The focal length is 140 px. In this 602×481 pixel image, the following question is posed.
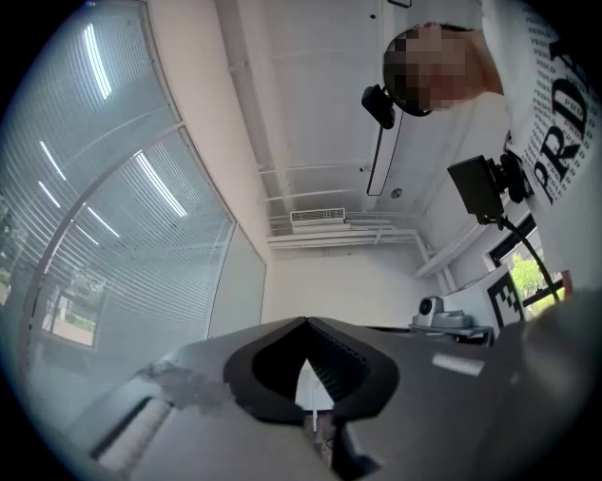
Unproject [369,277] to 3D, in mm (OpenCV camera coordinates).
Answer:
(1228, 659, 2388)

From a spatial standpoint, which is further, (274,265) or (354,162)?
(274,265)

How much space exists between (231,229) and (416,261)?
3385 millimetres

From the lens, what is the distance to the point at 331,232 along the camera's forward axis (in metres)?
2.282

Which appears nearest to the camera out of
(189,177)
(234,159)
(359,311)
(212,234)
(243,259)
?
(189,177)

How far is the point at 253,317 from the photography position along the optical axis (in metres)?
1.733

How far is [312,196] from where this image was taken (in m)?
2.320

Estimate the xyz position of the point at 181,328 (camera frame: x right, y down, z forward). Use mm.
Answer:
(-762, 559, 667)

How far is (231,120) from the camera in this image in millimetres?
1207

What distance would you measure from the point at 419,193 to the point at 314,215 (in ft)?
6.645

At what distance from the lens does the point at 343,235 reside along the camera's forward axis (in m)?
2.304

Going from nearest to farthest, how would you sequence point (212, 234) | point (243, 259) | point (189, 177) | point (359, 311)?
point (189, 177), point (212, 234), point (243, 259), point (359, 311)

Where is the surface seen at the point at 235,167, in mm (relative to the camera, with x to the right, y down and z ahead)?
(-720, -801, 1399)

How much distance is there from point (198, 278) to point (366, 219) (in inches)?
101.51

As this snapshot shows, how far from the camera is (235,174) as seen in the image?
4.639 ft

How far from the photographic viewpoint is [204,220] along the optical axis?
100.8 centimetres

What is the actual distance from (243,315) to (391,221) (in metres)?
2.921

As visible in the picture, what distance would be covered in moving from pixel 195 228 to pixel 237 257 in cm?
65.0

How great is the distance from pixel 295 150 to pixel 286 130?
284 millimetres

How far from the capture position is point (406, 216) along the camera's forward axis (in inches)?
97.00

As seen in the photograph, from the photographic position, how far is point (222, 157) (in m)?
1.146

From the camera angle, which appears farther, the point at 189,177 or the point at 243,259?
the point at 243,259

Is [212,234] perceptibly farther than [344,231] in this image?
No
